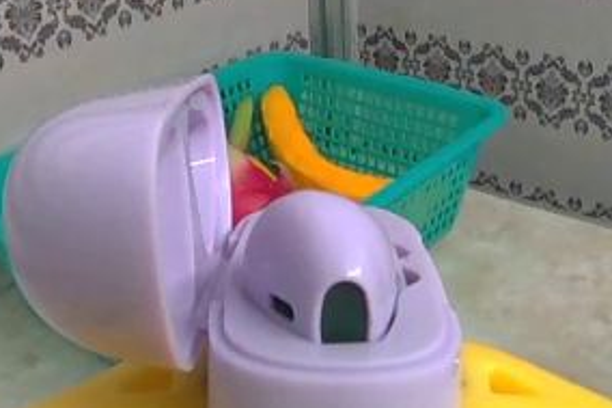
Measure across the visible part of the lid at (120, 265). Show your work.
Real span: about 2.3 cm
Opposite edges: (111, 98), (126, 359)
Apparent span = sqrt((126 - 111)^2 + (359 - 98)^2) = 261 px
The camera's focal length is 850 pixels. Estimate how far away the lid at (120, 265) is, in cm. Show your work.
Distance from the camera = focal length * real span / apparent span = 850 * 2.3 / 261 = 7.5 cm
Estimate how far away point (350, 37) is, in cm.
88.5
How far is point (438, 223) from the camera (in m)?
0.656
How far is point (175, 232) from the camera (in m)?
0.074
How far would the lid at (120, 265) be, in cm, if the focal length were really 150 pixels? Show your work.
Distance from the camera = focal length * real span / apparent span = 150 * 2.3 / 261 = 1.3 cm
